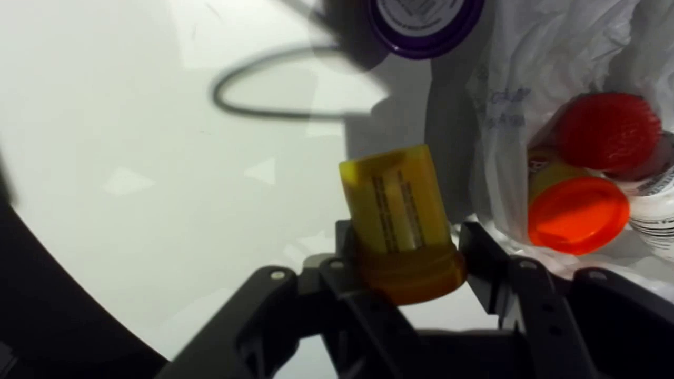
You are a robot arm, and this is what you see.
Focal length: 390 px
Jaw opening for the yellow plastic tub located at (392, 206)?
0.037 m

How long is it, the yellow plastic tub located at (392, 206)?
0.059 m

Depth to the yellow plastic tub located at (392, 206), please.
0.151 m

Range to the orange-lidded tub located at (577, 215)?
0.210 m

